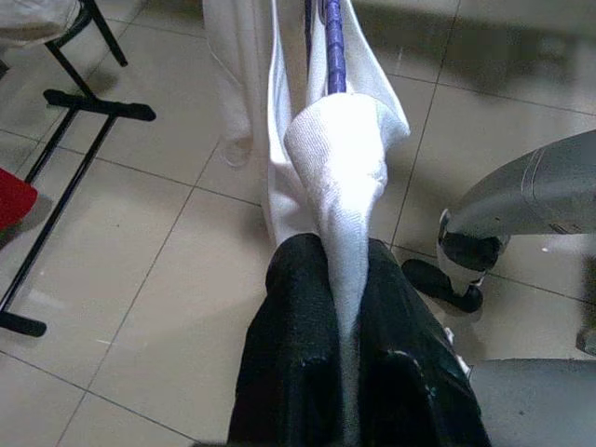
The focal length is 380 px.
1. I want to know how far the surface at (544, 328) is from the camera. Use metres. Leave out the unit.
0.834
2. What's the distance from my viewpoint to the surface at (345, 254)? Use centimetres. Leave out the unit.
6.6
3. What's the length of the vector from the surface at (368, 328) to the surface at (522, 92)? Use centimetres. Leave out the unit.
128.3
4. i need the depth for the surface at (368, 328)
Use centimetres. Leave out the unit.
6.1
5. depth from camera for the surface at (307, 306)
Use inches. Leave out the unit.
2.5
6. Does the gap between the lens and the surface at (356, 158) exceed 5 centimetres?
Yes
